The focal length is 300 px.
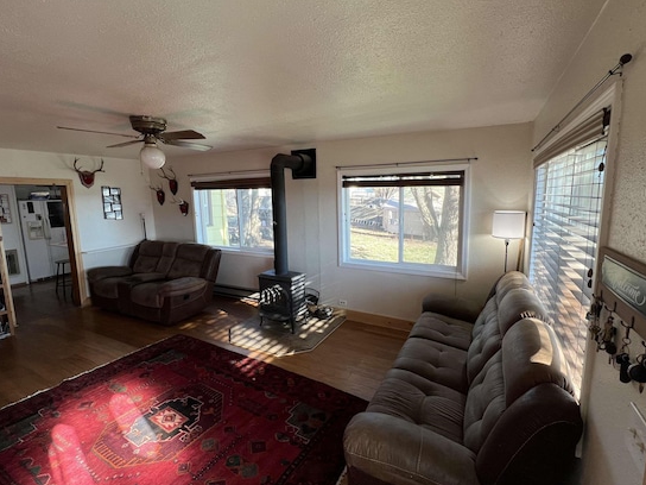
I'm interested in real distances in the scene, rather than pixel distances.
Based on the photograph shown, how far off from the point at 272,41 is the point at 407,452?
1875mm

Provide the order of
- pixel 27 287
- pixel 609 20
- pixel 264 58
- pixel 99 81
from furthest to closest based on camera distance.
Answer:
pixel 27 287 > pixel 99 81 > pixel 264 58 > pixel 609 20

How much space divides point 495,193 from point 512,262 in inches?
28.4

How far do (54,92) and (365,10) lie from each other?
1.99 meters

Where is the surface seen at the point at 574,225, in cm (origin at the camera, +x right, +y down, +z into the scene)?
(127, -9, 145)

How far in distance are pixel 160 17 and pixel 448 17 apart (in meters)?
1.10

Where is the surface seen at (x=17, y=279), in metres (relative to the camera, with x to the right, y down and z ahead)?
(-5.71, 0.69, 5.86)

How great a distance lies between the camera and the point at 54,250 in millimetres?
6338

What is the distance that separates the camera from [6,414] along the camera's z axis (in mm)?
2404

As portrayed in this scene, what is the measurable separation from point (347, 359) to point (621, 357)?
2.42 metres

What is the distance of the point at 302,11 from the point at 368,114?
4.93ft

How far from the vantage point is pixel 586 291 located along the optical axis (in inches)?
48.8

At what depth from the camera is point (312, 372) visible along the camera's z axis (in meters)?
2.79

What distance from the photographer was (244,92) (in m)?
1.93

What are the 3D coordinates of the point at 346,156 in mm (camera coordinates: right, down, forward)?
(300, -1072, 3676)

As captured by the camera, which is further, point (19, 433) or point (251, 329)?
point (251, 329)

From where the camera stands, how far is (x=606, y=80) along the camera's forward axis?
1001 mm

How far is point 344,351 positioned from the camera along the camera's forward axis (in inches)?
124

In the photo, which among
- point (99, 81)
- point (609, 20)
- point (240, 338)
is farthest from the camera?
point (240, 338)

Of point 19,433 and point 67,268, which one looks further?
point 67,268

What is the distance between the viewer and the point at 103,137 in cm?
334

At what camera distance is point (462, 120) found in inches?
107

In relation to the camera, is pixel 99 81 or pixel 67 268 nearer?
pixel 99 81
